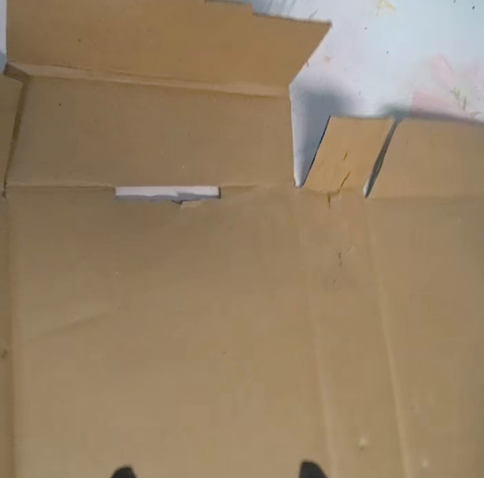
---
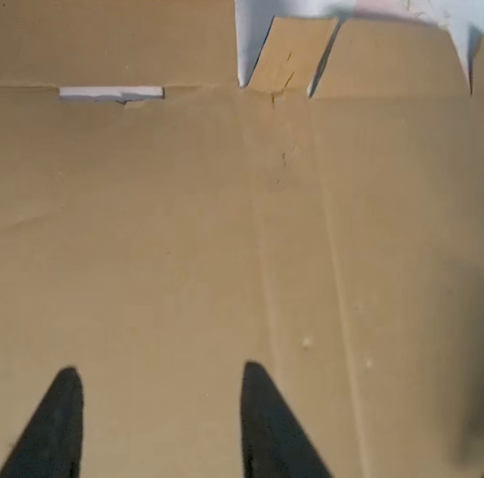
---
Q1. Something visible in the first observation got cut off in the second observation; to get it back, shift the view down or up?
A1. up

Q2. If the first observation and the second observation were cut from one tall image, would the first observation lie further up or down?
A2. up

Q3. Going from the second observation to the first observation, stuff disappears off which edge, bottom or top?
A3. bottom

